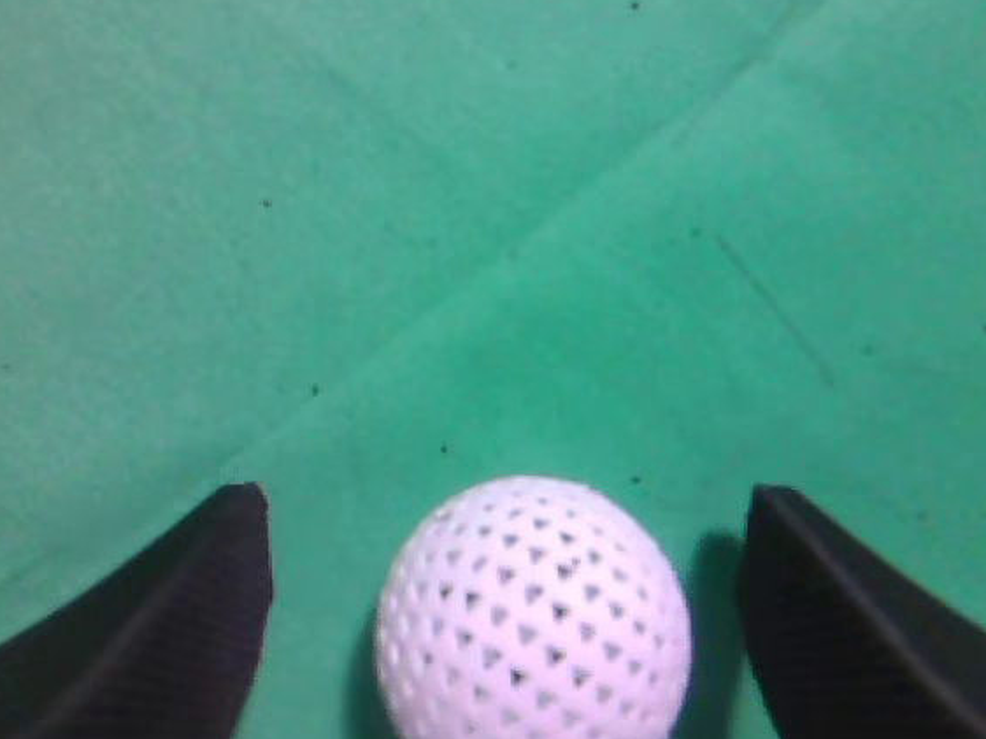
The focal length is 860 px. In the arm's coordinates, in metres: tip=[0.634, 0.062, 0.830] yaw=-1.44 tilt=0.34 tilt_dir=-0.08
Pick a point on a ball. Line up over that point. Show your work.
Ball: at (530, 622)
Where the gripper would land: (513, 552)
Offset right in the image ~ -0.001 m
Offset up in the image ~ 0.000 m
Image right, in the arm's axes = (cos(yaw), sin(yaw)) = (cos(-1.44), sin(-1.44)) = (0.130, -0.991)
Image up, in the arm's axes = (-sin(yaw), cos(yaw)) = (0.991, 0.130)
Move = offset right * image right + offset up * image up = -0.001 * (0.130, -0.991) + 0.000 * (0.991, 0.130) = (0.000, 0.001) m
Target = tip + move = (0.634, 0.062) + (0.000, 0.001) = (0.634, 0.063) m
Length of the move = sqrt(0.000**2 + 0.001**2) = 0.001 m
Lined up before moving (within 0.02 m)? 0.001 < 0.02, so yes
